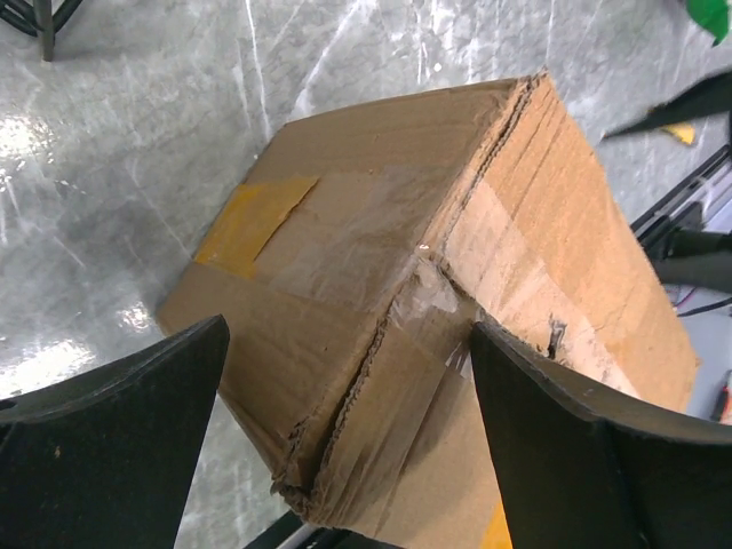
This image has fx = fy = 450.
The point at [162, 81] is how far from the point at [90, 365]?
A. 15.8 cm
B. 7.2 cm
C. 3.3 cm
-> A
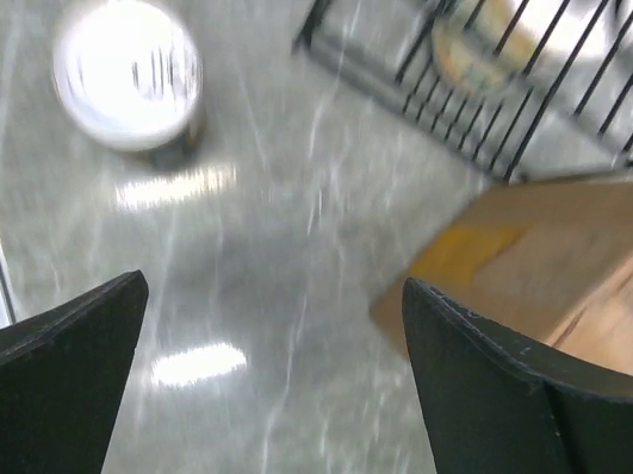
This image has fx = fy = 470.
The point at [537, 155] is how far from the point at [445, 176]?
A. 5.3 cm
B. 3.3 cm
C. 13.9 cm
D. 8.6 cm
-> D
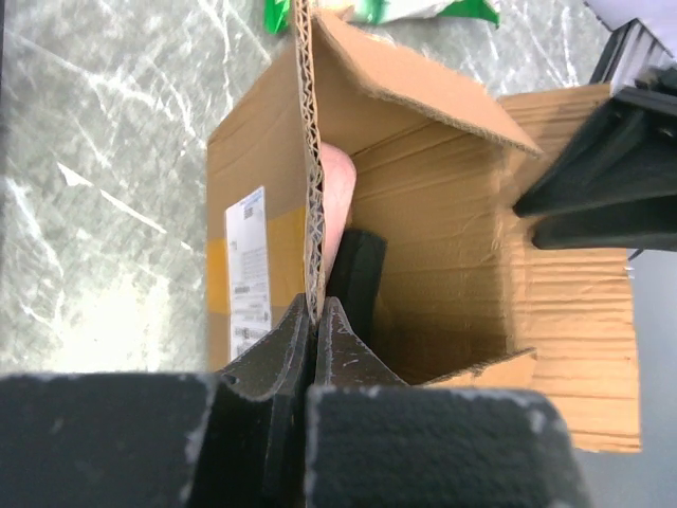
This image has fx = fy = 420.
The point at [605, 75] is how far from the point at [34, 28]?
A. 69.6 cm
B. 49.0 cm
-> A
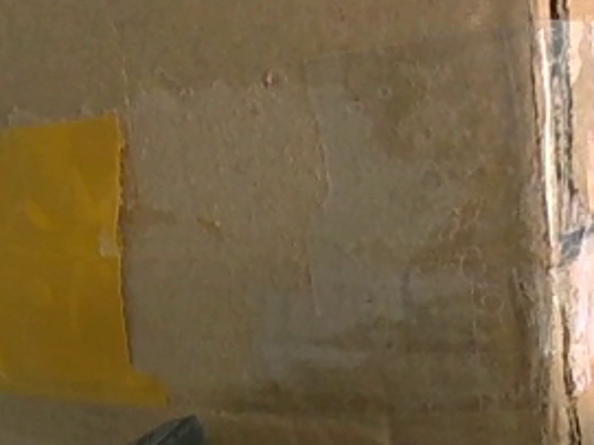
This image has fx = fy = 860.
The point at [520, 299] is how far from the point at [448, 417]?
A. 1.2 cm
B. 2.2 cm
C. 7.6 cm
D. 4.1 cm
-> B
